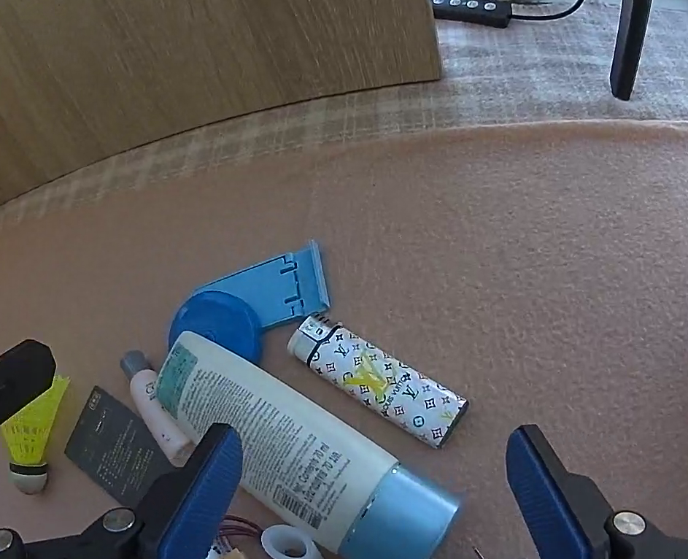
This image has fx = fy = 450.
farther from camera (pixel (9,309) vs pixel (318,371)): Pixel (9,309)
depth order pixel (575,254) vs pixel (344,273) - farther: Pixel (344,273)
pixel (222,168) camera distance: 0.29m
